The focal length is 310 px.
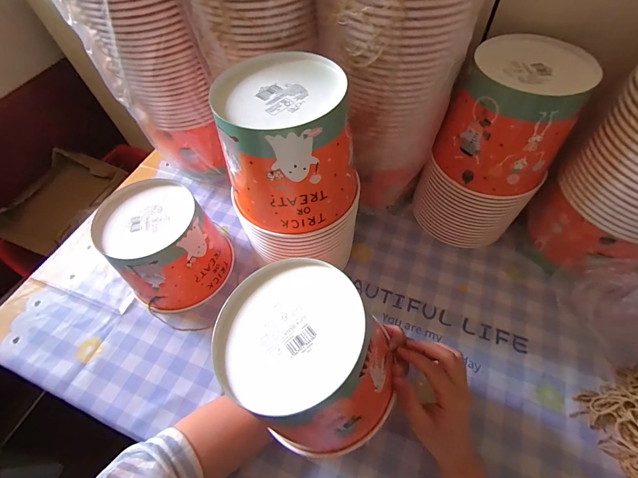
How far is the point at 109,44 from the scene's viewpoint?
40.6cm

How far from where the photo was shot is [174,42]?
413 millimetres

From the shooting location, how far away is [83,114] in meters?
0.961

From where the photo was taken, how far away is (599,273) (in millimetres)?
404

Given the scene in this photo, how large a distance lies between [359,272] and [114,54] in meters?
0.459

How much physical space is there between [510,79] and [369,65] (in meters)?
0.167

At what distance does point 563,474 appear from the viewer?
35.7 centimetres

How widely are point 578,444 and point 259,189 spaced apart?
472mm

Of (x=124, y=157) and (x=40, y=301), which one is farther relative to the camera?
(x=124, y=157)

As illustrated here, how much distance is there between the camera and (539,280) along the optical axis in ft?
1.598

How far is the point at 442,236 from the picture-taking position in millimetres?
529

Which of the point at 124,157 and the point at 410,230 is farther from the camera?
the point at 124,157

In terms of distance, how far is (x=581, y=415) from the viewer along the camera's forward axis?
385mm

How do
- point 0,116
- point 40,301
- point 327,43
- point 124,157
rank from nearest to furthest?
point 327,43 → point 40,301 → point 0,116 → point 124,157

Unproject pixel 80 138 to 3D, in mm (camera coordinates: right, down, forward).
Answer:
(-746, -314, 979)

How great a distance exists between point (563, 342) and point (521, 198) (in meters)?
0.210

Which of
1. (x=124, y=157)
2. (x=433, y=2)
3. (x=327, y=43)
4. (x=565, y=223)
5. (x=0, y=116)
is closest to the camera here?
(x=433, y=2)

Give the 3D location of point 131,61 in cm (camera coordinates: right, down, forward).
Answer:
(-24.9, -23.7, 41.5)

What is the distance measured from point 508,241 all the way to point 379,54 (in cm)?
38.7

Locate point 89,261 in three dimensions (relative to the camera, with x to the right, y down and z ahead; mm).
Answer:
(-385, 38, 526)

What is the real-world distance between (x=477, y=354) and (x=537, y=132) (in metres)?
0.291

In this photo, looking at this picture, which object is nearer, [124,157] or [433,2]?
[433,2]

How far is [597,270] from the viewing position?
0.406 metres
